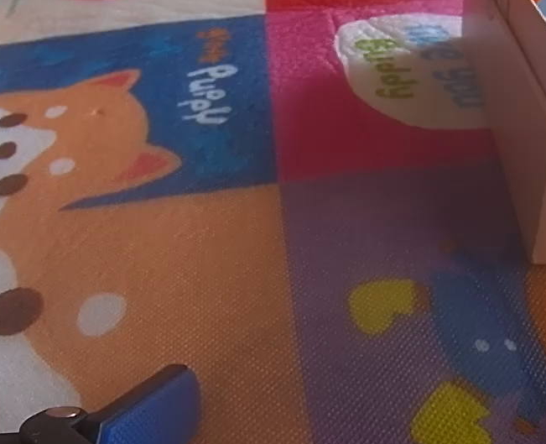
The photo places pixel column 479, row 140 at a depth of 9.6 inches.
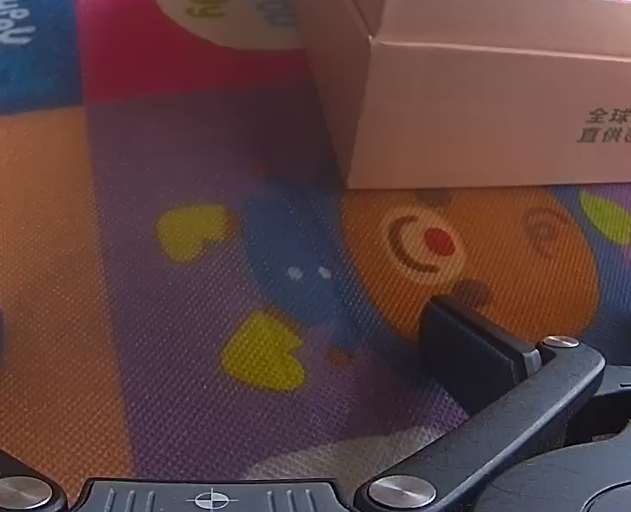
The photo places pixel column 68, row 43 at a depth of 9.5 inches.
